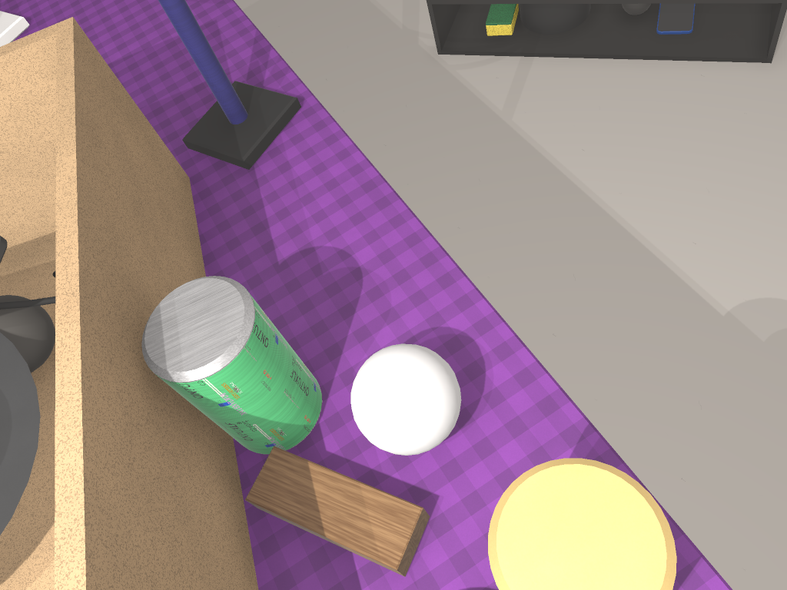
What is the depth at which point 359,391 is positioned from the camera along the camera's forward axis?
1.272 feet

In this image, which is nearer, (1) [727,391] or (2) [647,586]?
(2) [647,586]

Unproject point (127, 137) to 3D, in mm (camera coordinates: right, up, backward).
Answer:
(-193, 114, -484)

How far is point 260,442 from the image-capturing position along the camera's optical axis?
42.0 centimetres

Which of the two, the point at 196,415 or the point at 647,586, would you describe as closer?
the point at 647,586

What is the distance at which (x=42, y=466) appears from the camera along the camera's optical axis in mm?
478

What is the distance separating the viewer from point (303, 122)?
614mm

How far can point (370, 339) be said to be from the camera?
0.473 meters

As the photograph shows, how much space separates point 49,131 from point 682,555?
52.5 cm

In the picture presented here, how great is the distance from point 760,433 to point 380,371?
2.831 feet

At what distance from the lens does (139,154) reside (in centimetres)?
49.6

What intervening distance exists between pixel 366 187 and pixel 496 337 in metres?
0.181

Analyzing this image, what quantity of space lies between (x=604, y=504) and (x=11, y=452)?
36.4 centimetres

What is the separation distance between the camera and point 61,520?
262mm

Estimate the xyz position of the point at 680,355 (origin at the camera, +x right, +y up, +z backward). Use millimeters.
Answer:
(475, -100, -1108)

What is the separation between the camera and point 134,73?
2.367 feet

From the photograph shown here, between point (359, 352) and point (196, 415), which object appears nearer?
point (196, 415)
